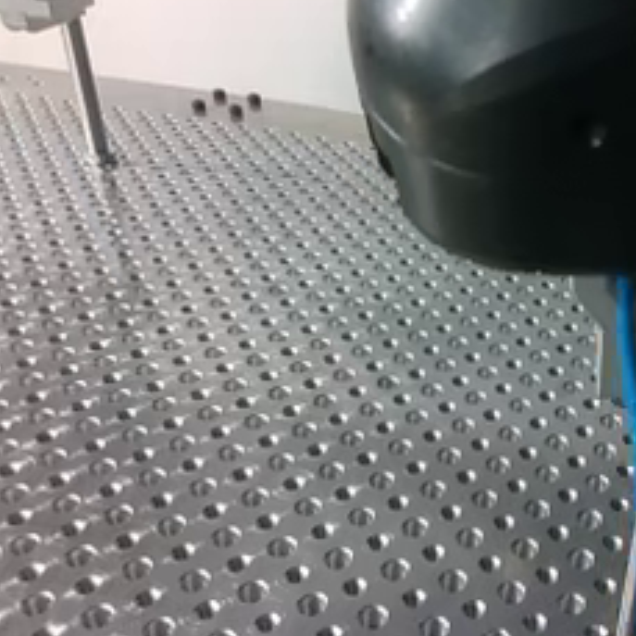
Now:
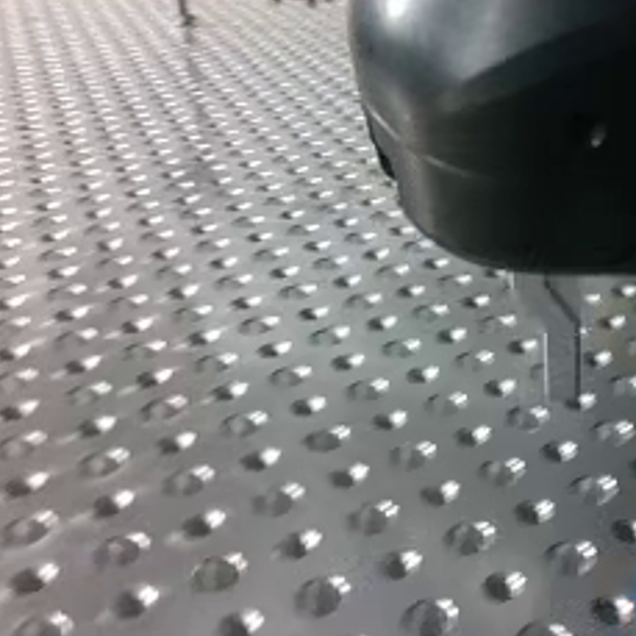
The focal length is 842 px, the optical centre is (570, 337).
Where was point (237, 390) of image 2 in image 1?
out of view
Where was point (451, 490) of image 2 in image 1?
out of view
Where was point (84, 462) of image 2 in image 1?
out of view
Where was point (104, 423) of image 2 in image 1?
out of view
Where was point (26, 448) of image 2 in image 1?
out of view
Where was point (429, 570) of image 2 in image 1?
out of view
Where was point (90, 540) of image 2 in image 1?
out of view
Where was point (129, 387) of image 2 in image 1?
out of view
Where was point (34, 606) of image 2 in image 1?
out of view
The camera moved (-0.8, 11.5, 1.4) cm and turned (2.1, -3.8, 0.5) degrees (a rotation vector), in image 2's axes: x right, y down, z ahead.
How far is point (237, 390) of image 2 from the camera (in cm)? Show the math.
Same point in image 1: out of view, so can't triangulate
Estimated depth ≈ 20.2 cm
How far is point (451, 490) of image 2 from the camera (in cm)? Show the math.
Same point in image 1: out of view, so can't triangulate
Estimated depth ≈ 17.3 cm
